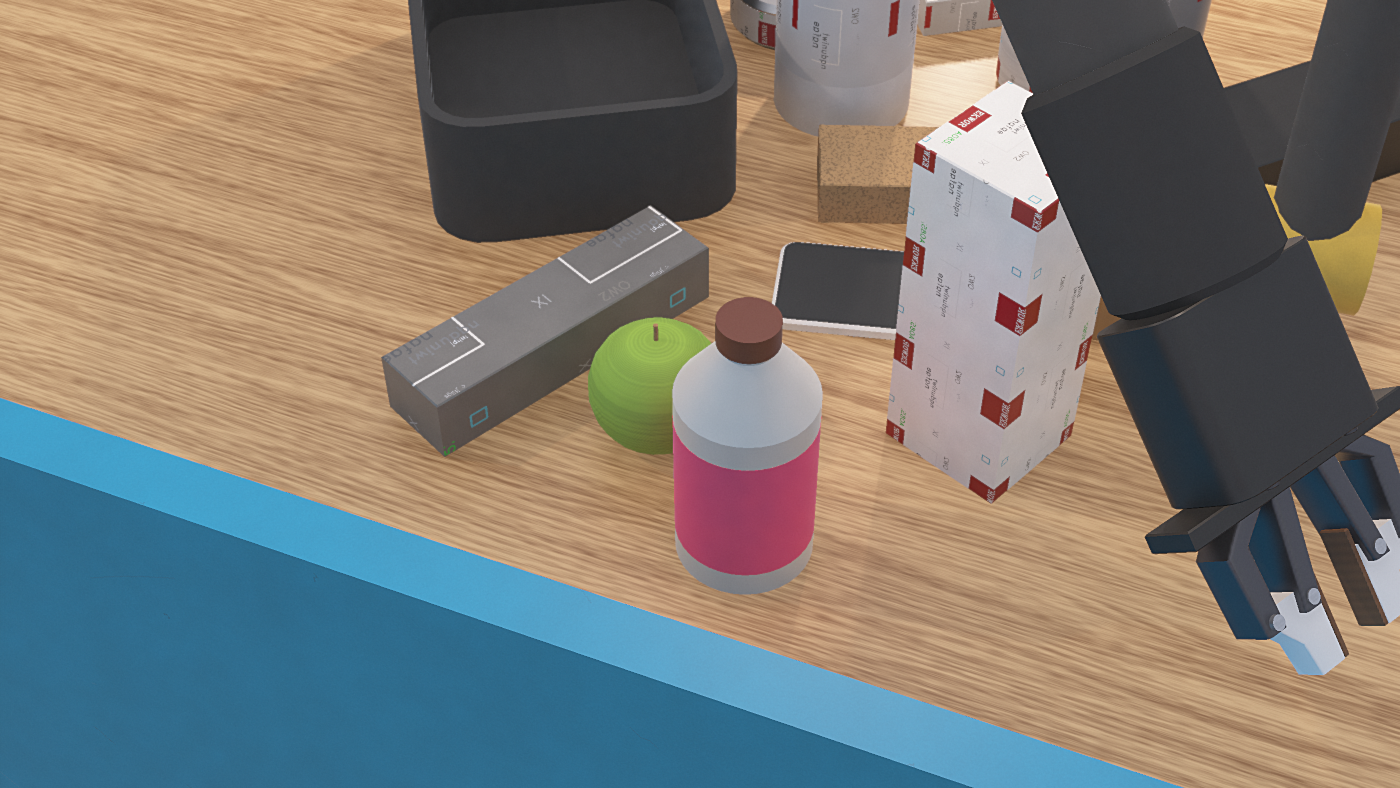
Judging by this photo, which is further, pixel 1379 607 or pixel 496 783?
pixel 496 783

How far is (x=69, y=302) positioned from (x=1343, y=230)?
69.0 cm

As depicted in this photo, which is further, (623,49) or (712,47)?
(623,49)

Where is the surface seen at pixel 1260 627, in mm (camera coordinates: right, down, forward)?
(150, 62, 480)

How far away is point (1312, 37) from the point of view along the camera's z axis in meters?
1.21

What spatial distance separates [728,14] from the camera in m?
1.23

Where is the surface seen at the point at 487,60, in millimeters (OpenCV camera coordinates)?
(-141, -221, 1191)

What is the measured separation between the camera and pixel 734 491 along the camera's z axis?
0.83 metres

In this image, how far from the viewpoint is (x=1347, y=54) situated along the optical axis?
794 mm

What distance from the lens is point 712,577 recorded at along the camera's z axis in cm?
87.7

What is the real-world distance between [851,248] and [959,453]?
0.593 ft

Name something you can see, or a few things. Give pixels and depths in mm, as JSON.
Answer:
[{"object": "bottle", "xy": [746, 454], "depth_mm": 808}]

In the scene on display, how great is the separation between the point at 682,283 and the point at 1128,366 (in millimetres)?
540

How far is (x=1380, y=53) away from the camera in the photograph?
0.79m

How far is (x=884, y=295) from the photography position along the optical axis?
1.02 metres

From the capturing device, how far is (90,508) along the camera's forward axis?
1.742ft

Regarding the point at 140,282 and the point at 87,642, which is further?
the point at 140,282

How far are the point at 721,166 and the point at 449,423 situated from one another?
0.805 ft
